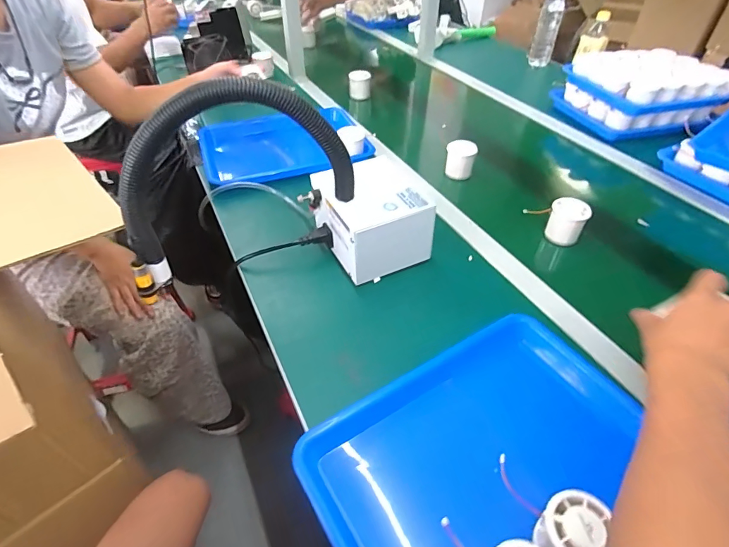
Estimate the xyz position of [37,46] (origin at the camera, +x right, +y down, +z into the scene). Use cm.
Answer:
(-62.8, -43.7, 80.1)

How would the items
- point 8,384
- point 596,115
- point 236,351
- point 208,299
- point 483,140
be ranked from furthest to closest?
point 208,299 > point 236,351 > point 483,140 > point 596,115 > point 8,384

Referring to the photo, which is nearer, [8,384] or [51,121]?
[8,384]

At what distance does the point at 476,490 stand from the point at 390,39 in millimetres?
1521

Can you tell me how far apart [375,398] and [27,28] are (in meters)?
0.927

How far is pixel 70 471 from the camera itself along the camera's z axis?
2.208 feet

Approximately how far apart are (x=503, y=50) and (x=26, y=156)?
1.393 m

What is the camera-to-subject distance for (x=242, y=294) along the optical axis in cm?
119.5

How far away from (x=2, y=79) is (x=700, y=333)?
1.090 m

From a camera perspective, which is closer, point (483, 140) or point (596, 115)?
point (596, 115)

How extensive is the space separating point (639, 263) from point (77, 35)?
1.193 metres

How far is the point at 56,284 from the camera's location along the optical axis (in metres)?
0.849

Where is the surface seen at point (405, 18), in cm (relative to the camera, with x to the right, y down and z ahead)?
(15.0, -94.4, 154.4)

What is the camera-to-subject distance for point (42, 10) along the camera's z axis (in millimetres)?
823

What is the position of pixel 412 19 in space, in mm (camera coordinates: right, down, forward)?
(177, -943, 1547)

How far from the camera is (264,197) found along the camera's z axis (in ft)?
2.431

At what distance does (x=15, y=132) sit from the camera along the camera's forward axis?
783 millimetres

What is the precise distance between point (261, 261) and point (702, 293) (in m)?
0.539

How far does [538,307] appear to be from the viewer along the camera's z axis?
0.595 meters

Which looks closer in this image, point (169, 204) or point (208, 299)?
point (169, 204)

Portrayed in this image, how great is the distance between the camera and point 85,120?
4.283 ft

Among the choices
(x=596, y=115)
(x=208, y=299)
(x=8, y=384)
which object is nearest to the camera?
(x=8, y=384)

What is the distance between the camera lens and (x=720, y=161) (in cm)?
75.8
